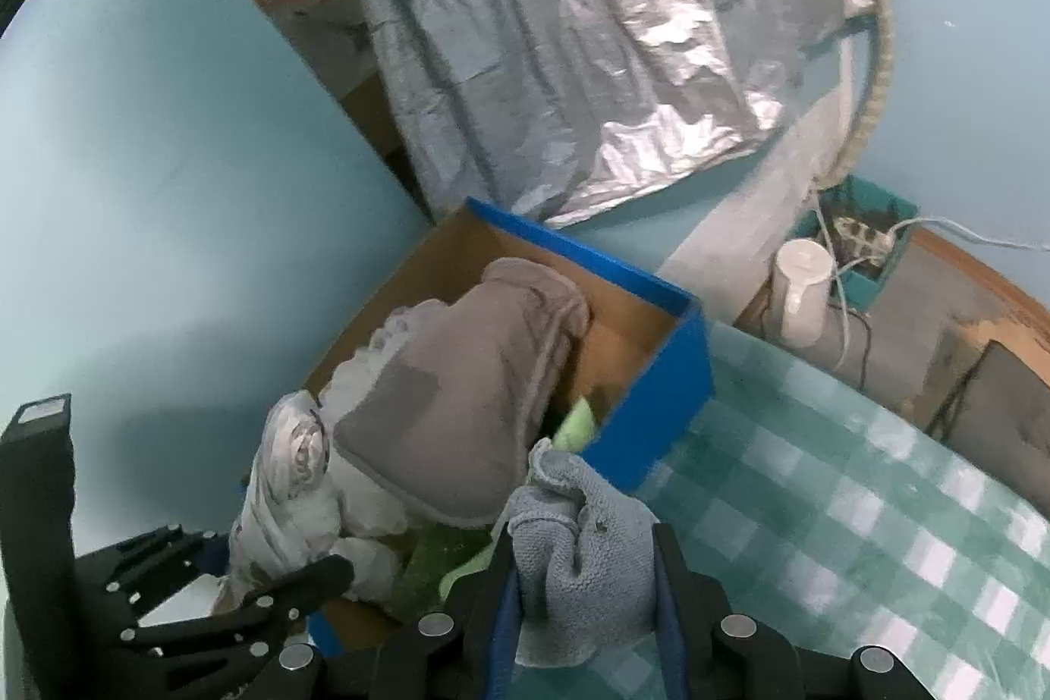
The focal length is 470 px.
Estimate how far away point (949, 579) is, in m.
0.229
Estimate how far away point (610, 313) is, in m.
0.343
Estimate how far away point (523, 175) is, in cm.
40.4
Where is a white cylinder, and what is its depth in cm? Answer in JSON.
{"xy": [803, 290], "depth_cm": 84.0}
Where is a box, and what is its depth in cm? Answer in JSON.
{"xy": [674, 392], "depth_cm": 27.7}
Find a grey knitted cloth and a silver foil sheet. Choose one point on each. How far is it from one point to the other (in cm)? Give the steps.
Grey knitted cloth: at (576, 536), depth: about 10.5 cm
Silver foil sheet: at (592, 66), depth: about 35.9 cm
Gap in the image plane: about 37.0 cm
Depth gap = 35.9 - 10.5 = 25.4 cm
Straight-line distance = sqrt(gap in the image plane^2 + depth gap^2) = sqrt(37.0^2 + 25.4^2) = 44.9 cm
